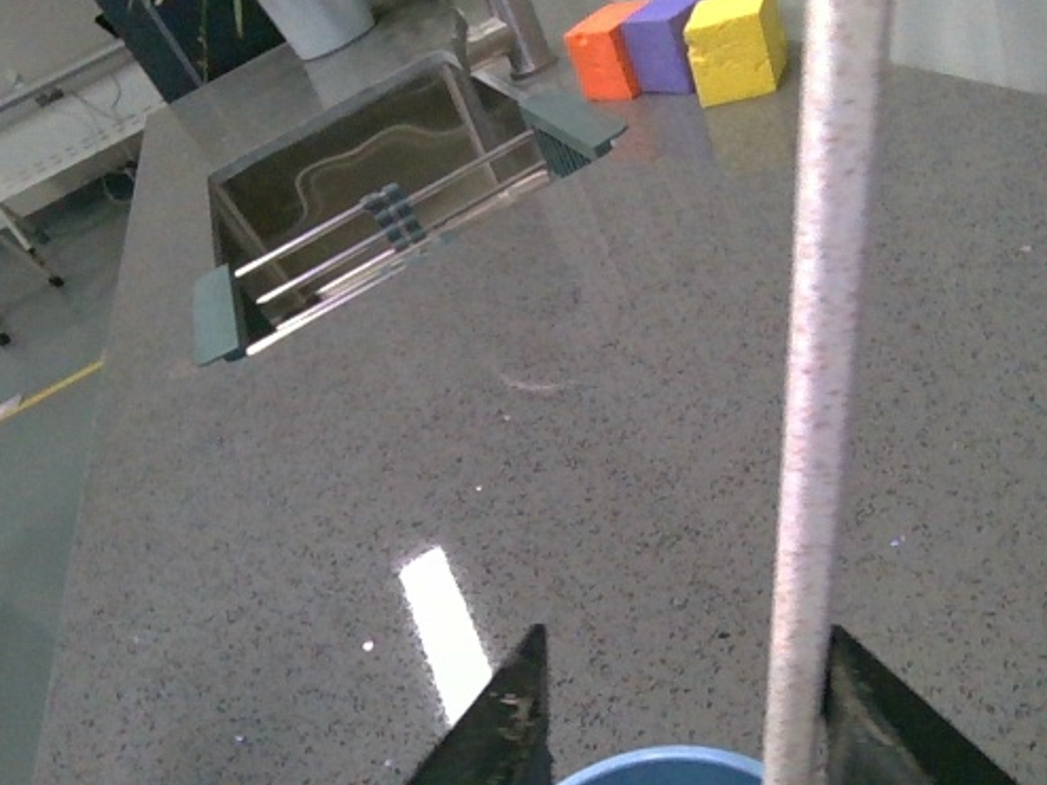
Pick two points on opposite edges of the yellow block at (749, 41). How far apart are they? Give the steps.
True size: about 6.9 cm
Edges: (690, 56), (783, 33)
Apparent size = sqrt((783 - 690)^2 + (56 - 33)^2) = 96 px
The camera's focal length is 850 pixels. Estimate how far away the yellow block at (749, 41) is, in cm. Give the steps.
Depth = focal length * true size / apparent size = 850 * 6.9 / 96 = 61.1 cm
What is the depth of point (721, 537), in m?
0.329
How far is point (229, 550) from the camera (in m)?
0.445
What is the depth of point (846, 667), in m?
0.089
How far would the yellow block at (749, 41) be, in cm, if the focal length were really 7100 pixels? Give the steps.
Depth = focal length * true size / apparent size = 7100 * 6.9 / 96 = 510.3 cm
